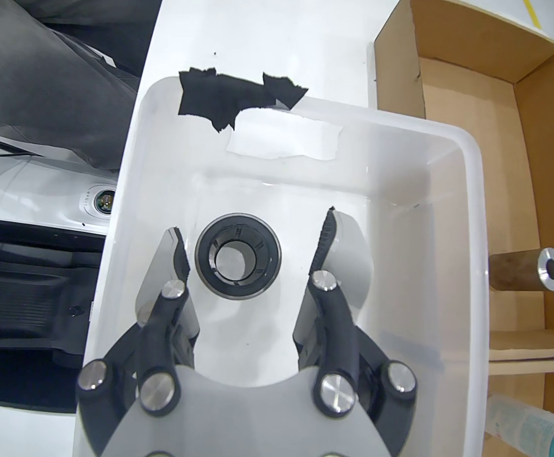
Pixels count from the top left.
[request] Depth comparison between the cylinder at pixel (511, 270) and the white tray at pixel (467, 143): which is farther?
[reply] The cylinder
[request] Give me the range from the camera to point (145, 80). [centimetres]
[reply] 22.3 centimetres
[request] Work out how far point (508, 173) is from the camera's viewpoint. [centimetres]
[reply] 27.6 centimetres
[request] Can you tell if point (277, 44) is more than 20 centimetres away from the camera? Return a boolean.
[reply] True
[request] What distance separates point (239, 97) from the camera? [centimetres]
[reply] 13.0 centimetres
